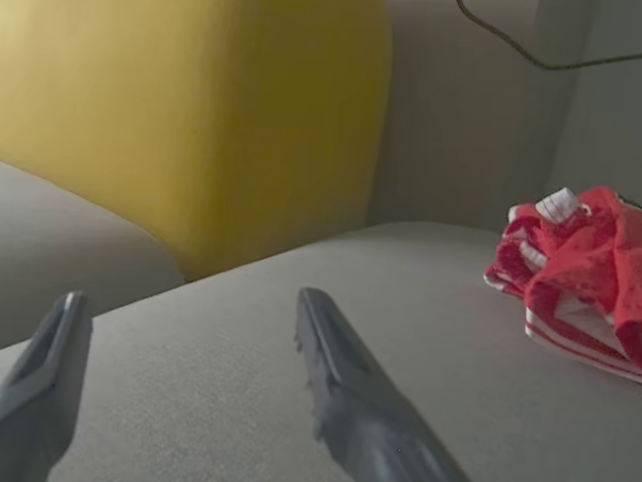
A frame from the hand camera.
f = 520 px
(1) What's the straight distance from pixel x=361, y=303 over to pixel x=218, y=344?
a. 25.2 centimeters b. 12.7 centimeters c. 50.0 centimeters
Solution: b
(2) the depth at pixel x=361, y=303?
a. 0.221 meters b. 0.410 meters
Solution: b
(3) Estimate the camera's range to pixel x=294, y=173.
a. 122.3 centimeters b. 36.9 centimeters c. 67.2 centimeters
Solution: c
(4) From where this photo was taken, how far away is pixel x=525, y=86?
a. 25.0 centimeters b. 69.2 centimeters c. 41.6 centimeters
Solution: b
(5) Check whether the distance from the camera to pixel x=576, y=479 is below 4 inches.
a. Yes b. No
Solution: b
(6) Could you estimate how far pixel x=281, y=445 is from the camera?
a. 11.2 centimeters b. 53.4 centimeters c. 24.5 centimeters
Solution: c
